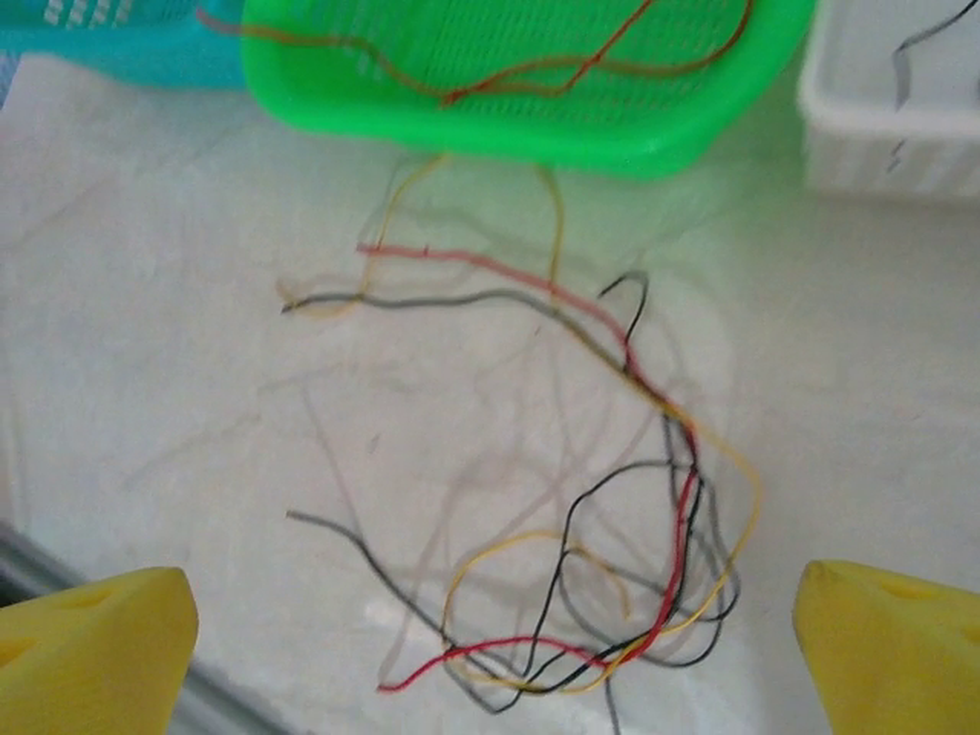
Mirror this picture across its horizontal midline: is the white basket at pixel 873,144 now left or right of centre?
Right
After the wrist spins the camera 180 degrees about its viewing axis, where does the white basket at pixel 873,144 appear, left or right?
Left
